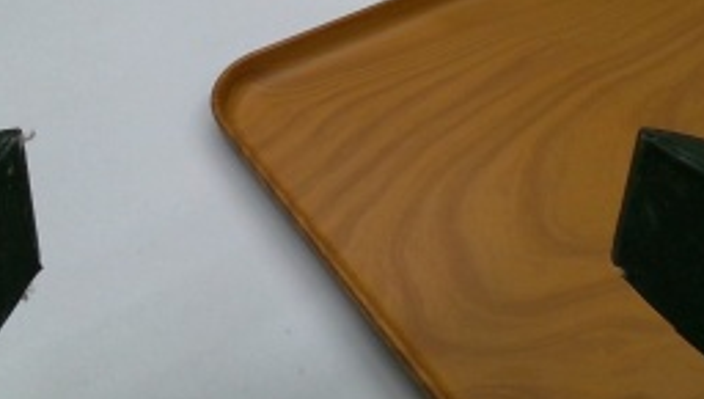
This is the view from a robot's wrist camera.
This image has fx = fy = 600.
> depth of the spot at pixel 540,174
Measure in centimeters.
22.9
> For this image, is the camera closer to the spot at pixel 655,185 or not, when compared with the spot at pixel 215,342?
Yes.
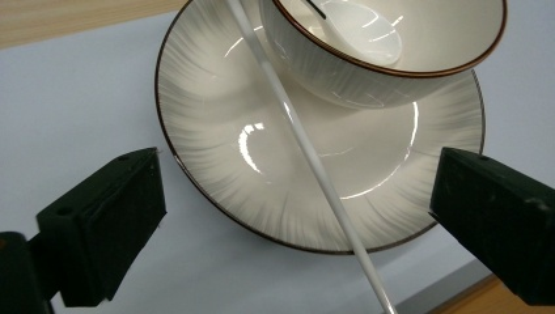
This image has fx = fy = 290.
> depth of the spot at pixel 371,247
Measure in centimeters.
12.8
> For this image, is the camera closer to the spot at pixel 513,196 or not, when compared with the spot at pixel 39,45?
Yes.
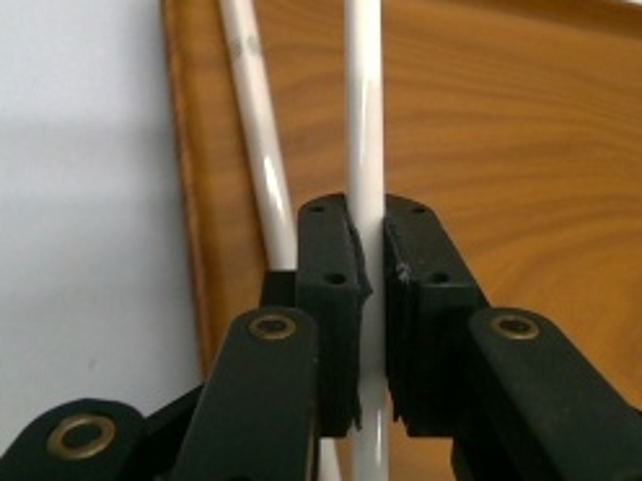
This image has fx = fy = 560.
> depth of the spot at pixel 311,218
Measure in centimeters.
9.9
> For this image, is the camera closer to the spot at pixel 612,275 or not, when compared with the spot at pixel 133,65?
No.
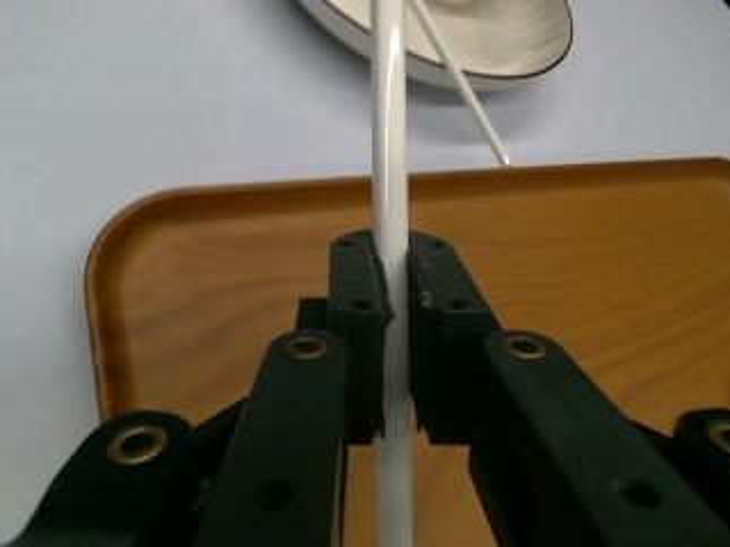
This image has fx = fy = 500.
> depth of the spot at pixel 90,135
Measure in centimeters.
17.9
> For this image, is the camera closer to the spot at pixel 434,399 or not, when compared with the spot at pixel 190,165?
Yes.
